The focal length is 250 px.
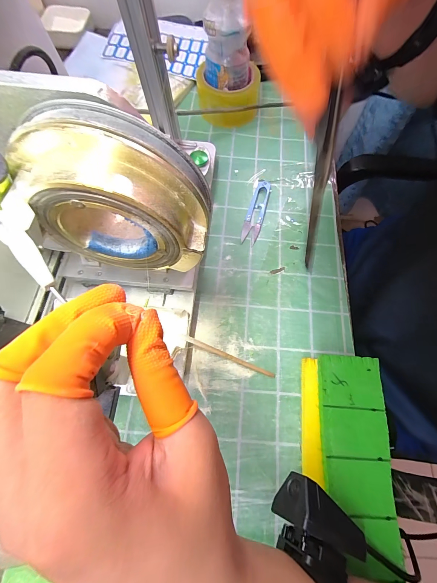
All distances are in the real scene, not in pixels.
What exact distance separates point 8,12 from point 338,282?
39.9 centimetres

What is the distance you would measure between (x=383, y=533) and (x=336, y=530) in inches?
3.20

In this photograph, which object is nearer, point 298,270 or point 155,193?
point 155,193

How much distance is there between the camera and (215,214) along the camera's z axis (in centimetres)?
35.9

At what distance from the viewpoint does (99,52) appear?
0.45 m

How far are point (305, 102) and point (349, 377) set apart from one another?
0.792 feet

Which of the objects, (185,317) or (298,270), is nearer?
(185,317)

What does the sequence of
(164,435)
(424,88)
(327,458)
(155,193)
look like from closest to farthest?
(164,435) → (155,193) → (327,458) → (424,88)

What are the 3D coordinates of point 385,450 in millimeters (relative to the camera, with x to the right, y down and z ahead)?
(160, 152, 227)

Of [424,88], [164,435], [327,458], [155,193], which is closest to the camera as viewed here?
[164,435]

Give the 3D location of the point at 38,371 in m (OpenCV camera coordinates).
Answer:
(-0.058, 0.026, 0.088)

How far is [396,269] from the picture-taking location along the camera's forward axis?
268mm

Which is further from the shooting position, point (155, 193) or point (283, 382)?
point (283, 382)

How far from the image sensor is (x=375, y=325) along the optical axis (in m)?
0.30

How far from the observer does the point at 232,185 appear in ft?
1.23

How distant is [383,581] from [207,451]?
9.11 inches

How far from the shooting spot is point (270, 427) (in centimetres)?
26.0

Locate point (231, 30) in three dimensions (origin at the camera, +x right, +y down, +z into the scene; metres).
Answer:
(0.018, -0.329, 0.323)

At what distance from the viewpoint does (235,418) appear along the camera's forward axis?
10.46 inches

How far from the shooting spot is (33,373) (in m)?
0.09

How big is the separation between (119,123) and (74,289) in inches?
8.67

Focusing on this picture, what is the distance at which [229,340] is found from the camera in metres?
0.29

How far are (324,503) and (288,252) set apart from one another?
0.26m
